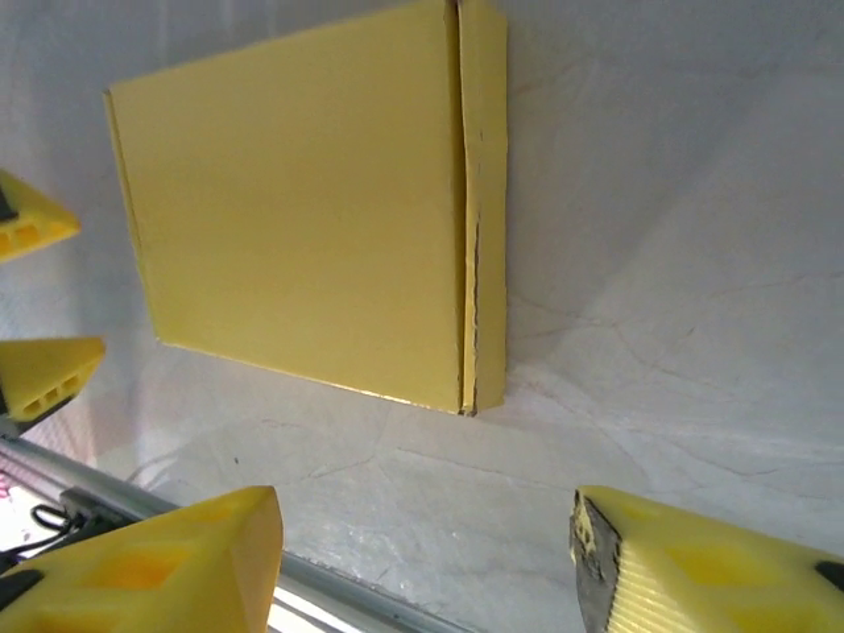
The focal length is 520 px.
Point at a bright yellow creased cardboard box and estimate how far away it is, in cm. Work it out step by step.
Pixel: (314, 174)
Opposite edges: (306, 32), (306, 376)
Apparent size = 376 - 32 = 344 px
True size ~ 12.9 cm
Distance = focal length * true size / apparent size = 520 * 12.9 / 344 = 19.5 cm
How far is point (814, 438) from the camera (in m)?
0.152
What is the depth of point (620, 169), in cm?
16.2
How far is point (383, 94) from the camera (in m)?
0.162
